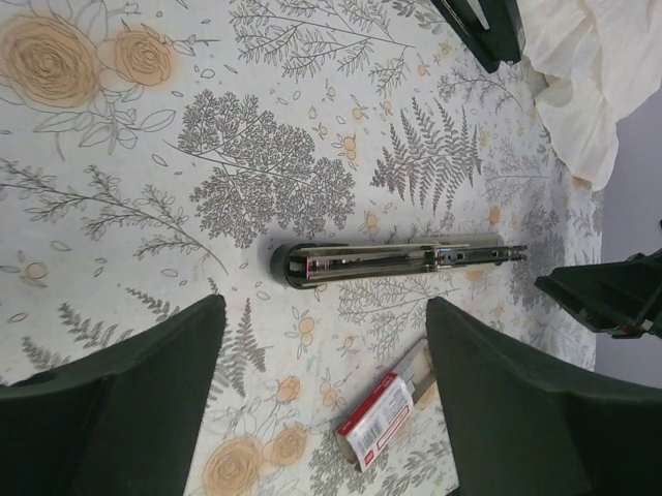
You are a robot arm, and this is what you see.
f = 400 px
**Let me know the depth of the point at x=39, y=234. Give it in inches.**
Maybe 7.0 in.

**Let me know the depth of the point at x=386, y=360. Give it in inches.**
Maybe 12.9 in.

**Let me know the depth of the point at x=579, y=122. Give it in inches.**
Maybe 20.0 in.

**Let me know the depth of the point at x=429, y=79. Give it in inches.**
Maybe 13.5 in.

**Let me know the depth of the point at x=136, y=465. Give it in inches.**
Maybe 3.2 in.

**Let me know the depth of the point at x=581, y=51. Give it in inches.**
Maybe 17.1 in.

